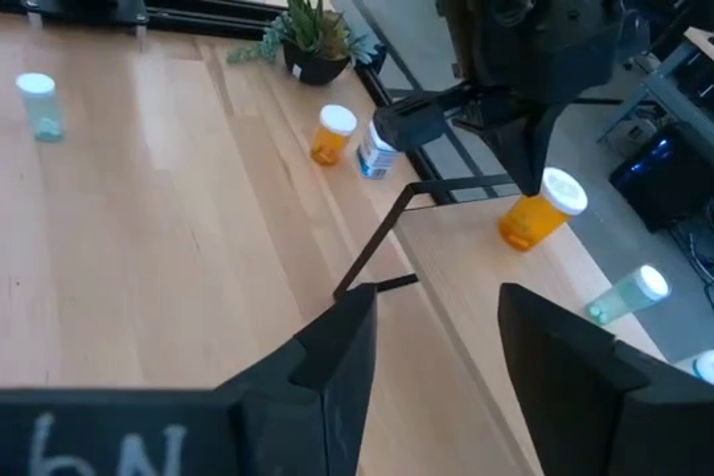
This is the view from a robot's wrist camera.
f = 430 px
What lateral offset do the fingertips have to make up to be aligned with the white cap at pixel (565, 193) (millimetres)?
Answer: 129 right
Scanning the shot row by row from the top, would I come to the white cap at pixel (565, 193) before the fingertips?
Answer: Yes.
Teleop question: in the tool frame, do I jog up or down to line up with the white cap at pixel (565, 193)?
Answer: down
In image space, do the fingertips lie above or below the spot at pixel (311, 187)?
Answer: Below.
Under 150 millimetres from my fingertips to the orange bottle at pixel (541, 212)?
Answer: No.
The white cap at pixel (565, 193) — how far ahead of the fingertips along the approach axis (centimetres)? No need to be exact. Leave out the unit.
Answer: 24
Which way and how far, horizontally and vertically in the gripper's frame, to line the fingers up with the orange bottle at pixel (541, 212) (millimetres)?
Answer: 112 right / 52 down
